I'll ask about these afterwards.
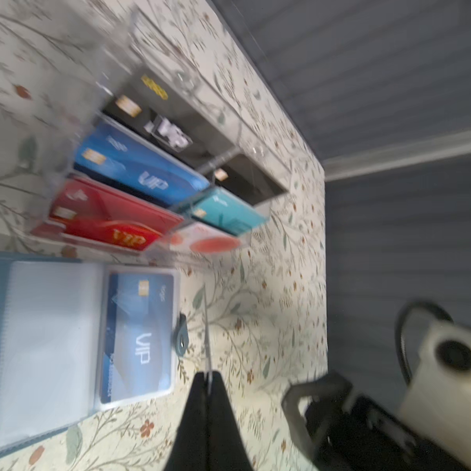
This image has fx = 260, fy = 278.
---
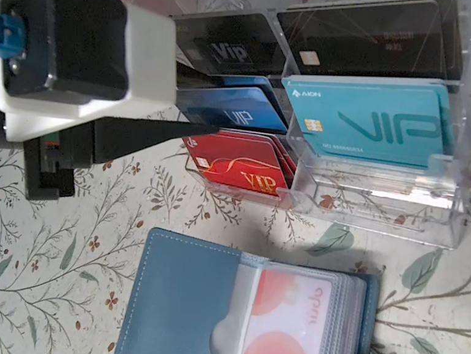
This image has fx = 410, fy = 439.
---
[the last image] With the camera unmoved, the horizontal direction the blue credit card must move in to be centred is left.
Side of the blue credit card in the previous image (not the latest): left.
